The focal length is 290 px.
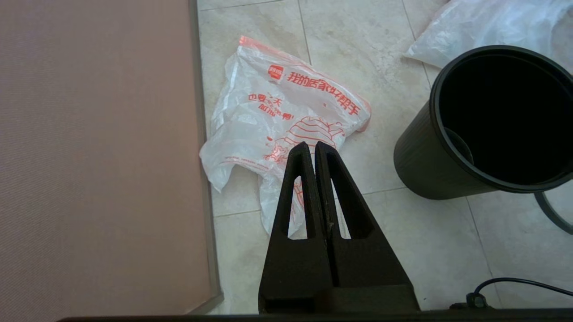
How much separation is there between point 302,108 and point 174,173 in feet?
1.18

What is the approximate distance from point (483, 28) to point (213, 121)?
0.71 m

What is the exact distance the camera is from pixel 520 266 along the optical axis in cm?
64.6

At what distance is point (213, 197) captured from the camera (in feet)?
2.29

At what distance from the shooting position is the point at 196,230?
22.85 inches

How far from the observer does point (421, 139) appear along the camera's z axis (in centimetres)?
51.2

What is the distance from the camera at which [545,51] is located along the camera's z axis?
2.251 ft

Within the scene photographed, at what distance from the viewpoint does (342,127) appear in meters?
0.68

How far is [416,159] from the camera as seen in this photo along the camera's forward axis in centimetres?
56.7

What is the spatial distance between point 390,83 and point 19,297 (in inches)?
31.41

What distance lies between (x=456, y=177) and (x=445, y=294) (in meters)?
0.32

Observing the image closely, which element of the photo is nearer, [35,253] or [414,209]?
[35,253]

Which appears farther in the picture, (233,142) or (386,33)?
(386,33)

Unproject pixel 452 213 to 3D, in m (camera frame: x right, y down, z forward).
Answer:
(0.397, 0.114, 0.679)

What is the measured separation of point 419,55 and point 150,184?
706 mm

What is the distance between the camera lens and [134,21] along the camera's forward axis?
46.0cm

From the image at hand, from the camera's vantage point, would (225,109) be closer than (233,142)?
No

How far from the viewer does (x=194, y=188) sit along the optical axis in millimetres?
599

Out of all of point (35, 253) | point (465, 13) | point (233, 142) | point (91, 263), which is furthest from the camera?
point (465, 13)

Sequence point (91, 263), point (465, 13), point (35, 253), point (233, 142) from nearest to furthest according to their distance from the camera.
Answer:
point (35, 253) → point (91, 263) → point (233, 142) → point (465, 13)

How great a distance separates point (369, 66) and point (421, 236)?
458 millimetres

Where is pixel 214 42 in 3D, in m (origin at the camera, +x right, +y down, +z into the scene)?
(-0.199, -0.350, 0.819)

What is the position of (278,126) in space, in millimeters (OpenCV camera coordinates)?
(-17, -95, 712)
